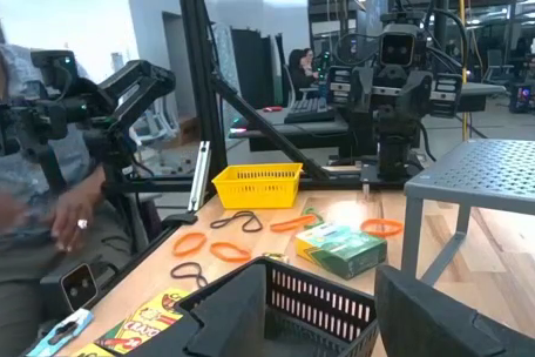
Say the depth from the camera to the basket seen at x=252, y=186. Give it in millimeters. 678 mm
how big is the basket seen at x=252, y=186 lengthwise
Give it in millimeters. 148 mm
